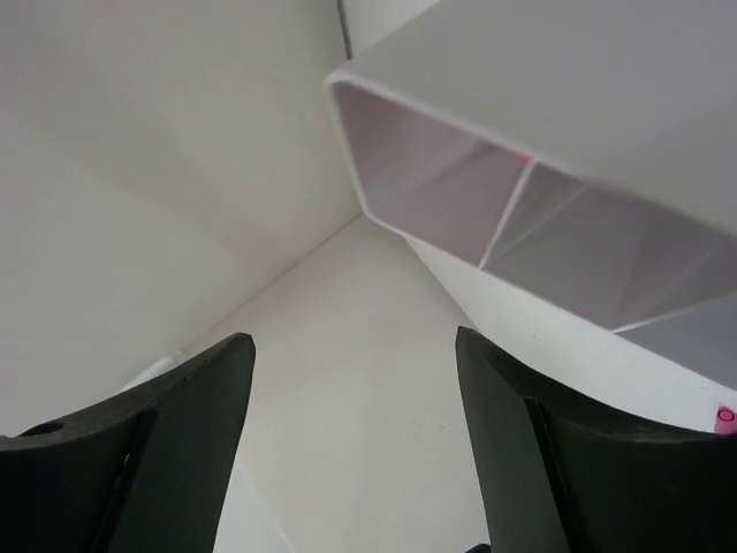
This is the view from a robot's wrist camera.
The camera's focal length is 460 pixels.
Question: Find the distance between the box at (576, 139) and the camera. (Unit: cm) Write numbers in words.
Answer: nine centimetres

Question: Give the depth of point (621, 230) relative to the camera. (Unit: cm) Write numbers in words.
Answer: eighteen centimetres

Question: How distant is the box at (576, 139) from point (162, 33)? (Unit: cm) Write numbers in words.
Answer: thirty-seven centimetres

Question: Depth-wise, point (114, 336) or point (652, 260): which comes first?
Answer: point (652, 260)

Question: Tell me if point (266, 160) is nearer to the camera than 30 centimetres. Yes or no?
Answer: no

